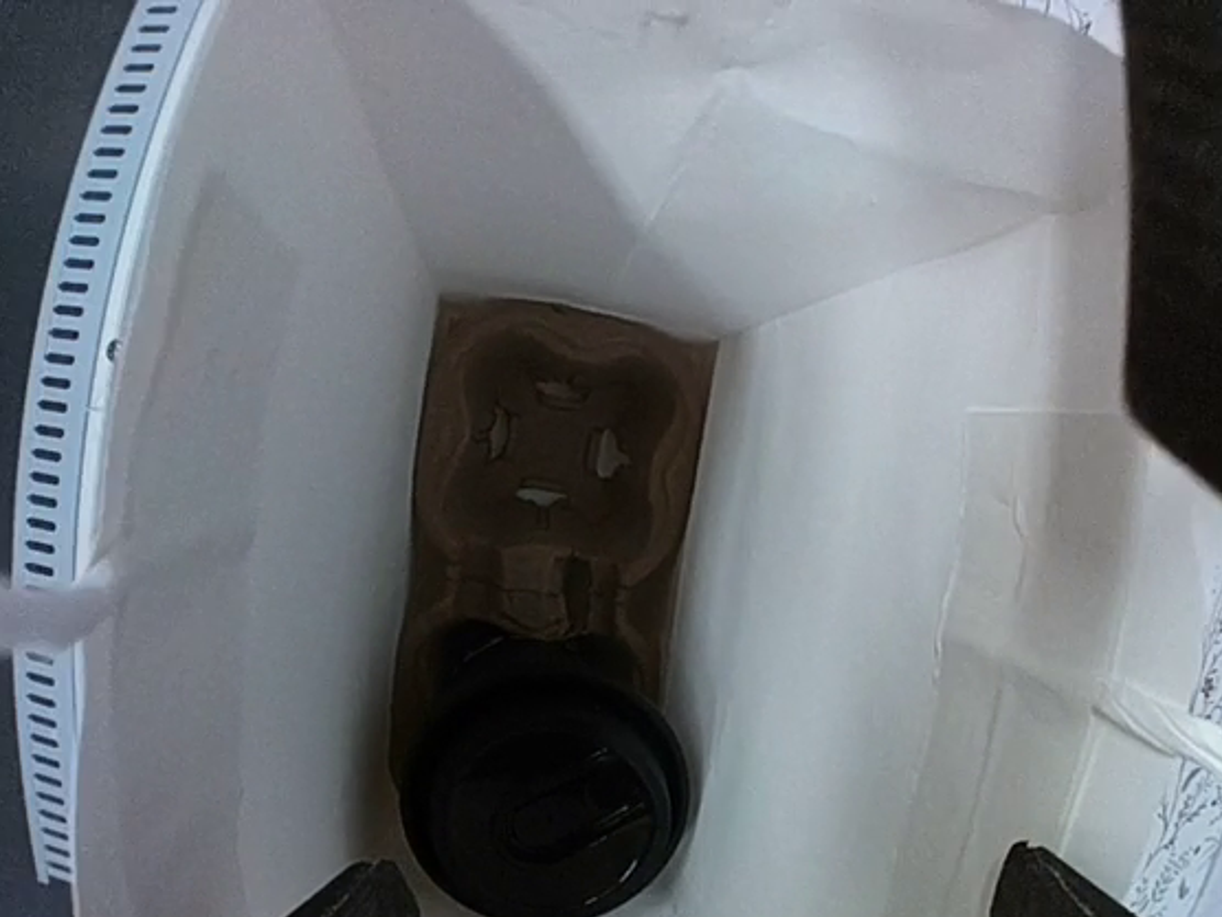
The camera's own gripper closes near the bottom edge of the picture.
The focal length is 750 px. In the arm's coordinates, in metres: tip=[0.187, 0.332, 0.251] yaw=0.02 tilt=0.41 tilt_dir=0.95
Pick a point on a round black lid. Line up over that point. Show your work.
Round black lid: pixel (546, 792)
Going straight down, the gripper lands at: (554, 584)
Error right in the picture ≈ -0.015 m
Error up in the picture ≈ -0.034 m
Picture right, in the arm's axes = (cos(yaw), sin(yaw)) = (cos(0.02), sin(0.02)) = (1.000, 0.020)
Picture up, in the arm's axes = (-sin(yaw), cos(yaw)) = (-0.020, 1.000)
Move = error right × picture right + error up × picture up = -0.015 × (1.000, 0.020) + (-0.034) × (-0.020, 1.000) = (-0.014, -0.034) m
Target = tip + move = (0.187, 0.332) + (-0.014, -0.034) = (0.173, 0.298) m
Length of the move = √((-0.014)² + (-0.034)²) = 0.037 m
Lined up already (within 0.02 m)? 0.037 ≥ 0.02, so no
